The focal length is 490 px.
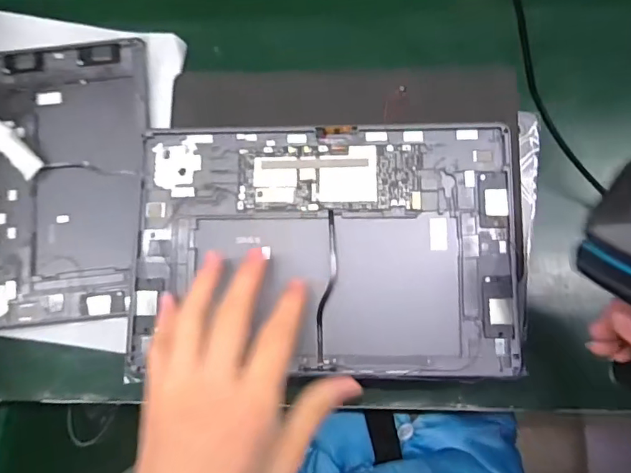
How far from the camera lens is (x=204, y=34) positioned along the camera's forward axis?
48.3 cm

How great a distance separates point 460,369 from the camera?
12.26 inches

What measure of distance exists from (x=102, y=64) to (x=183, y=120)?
6.25 inches

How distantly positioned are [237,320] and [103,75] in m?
0.308

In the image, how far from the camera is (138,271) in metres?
0.342

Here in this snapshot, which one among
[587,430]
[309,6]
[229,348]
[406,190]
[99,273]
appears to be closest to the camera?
[229,348]

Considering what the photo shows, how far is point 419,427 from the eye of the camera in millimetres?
510

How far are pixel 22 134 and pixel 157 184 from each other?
198mm

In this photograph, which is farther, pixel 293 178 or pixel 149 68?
pixel 149 68

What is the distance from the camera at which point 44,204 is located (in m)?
0.450

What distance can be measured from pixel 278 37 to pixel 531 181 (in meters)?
0.301

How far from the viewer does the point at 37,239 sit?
1.457ft

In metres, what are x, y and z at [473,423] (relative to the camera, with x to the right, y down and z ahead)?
(0.166, 0.196, 0.512)

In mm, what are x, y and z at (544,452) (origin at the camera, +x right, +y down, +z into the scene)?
(487, 458, 1029)

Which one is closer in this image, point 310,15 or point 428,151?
point 428,151

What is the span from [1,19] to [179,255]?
32.6 centimetres

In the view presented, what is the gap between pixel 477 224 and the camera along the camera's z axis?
0.327m

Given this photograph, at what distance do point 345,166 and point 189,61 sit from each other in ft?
0.716

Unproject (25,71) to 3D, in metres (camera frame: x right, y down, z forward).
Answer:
(-0.268, -0.153, 0.472)

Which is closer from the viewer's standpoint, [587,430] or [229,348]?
[229,348]

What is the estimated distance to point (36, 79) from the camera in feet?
1.541

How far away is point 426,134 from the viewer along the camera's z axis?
0.339 meters

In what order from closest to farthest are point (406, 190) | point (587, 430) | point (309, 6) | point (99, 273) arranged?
point (406, 190) < point (99, 273) < point (309, 6) < point (587, 430)
